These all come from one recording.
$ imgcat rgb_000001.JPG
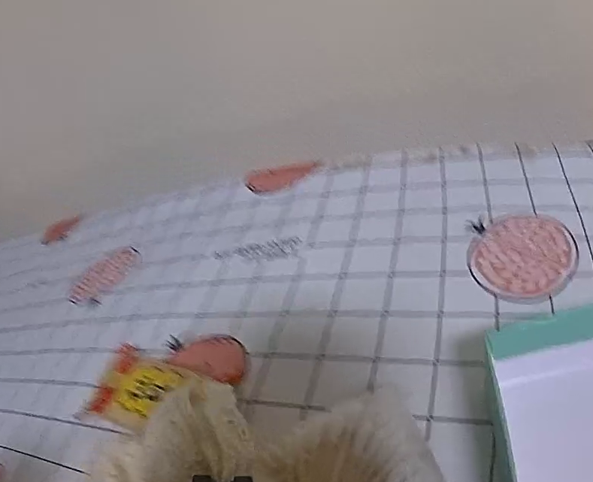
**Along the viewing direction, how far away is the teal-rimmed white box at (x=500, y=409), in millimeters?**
approx. 138 mm

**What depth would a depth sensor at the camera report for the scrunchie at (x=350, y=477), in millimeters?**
approx. 138 mm

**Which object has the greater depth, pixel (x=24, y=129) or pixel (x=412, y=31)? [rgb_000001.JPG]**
pixel (x=24, y=129)

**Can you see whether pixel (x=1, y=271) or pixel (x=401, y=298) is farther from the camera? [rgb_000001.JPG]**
pixel (x=1, y=271)

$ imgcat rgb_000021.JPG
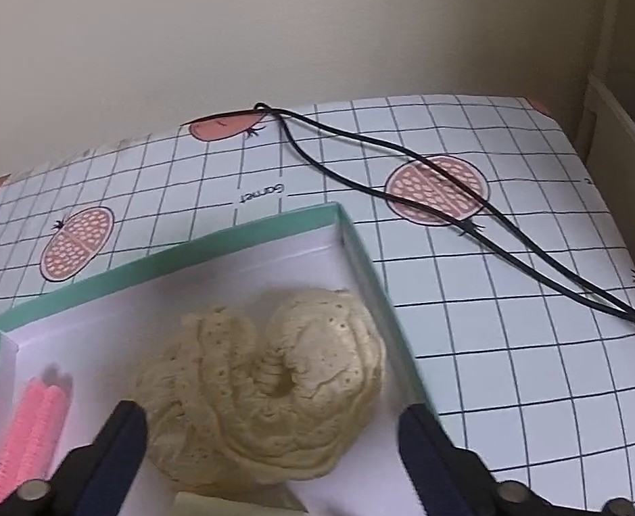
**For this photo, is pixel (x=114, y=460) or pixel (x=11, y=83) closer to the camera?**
pixel (x=114, y=460)

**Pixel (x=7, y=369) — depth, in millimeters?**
approx. 197 mm

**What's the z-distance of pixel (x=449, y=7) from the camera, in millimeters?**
approx. 300 mm

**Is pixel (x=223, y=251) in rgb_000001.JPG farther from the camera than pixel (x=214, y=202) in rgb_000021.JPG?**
yes

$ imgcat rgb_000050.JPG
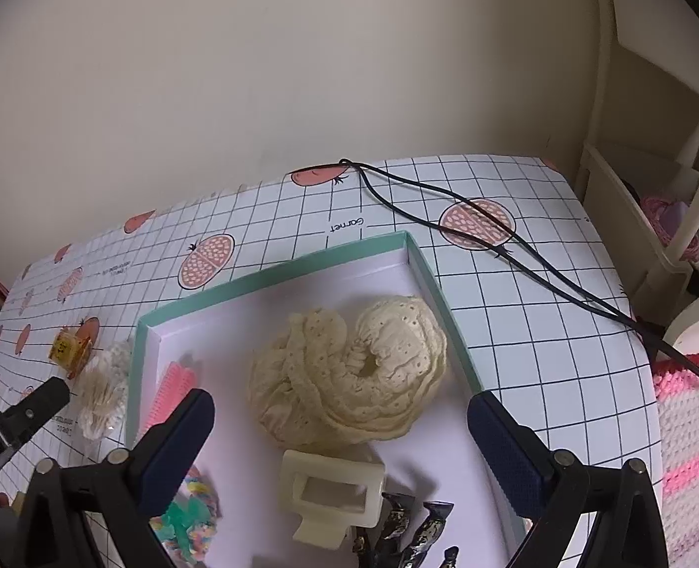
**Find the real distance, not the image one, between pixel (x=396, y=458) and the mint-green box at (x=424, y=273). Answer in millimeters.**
approx. 114 mm

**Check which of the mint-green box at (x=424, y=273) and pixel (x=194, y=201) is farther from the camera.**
pixel (x=194, y=201)

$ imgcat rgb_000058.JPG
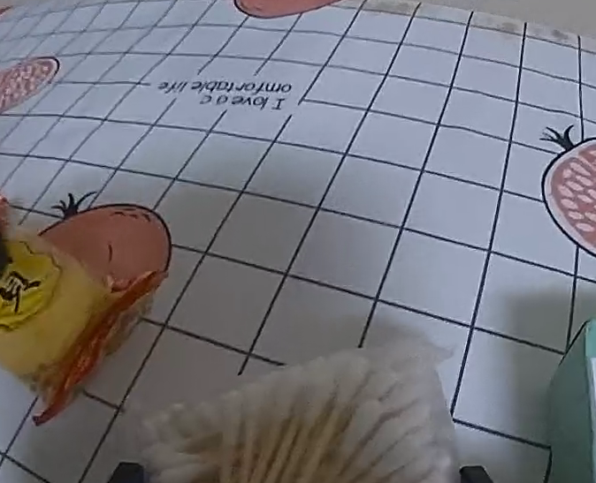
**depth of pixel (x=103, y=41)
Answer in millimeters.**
approx. 298 mm

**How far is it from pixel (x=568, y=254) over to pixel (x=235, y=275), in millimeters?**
approx. 107 mm

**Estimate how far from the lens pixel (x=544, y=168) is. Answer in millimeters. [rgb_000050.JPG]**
approx. 270 mm

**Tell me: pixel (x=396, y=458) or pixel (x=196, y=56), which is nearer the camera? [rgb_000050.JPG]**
pixel (x=396, y=458)

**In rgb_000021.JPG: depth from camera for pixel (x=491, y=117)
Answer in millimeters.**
approx. 295 mm

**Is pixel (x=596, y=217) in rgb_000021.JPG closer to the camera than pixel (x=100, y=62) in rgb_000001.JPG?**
yes

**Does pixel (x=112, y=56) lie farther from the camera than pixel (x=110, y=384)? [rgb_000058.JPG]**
yes

